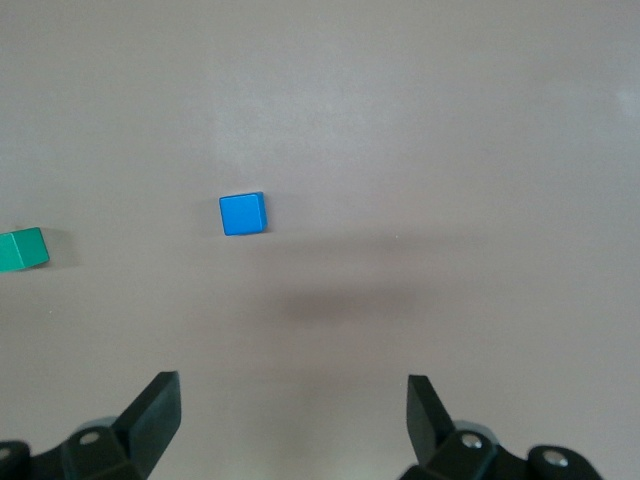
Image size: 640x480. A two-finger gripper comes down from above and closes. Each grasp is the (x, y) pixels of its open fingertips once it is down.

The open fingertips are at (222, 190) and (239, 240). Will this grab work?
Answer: Yes

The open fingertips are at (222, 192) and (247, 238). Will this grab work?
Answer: Yes

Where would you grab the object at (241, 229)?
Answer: [[219, 216], [272, 209]]

